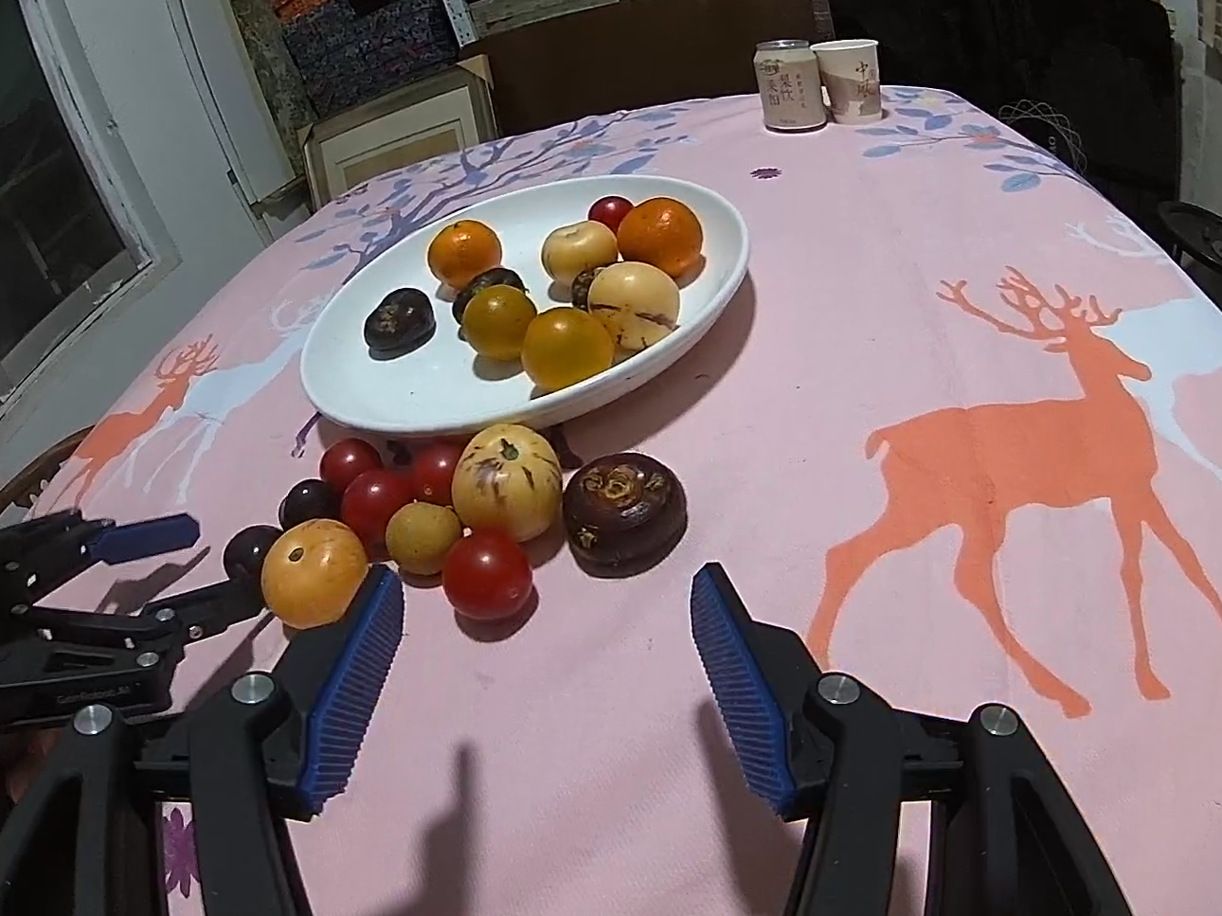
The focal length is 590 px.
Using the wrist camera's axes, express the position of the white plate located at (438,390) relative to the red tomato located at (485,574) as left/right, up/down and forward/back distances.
Left by 37 millimetres, up by 64 millimetres and forward by 115 millimetres.
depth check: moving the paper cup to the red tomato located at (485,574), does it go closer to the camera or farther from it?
Closer.
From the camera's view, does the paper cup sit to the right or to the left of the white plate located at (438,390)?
Right.
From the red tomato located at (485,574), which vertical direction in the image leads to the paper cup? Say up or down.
Up.
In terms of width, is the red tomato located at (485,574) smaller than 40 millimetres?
Yes.
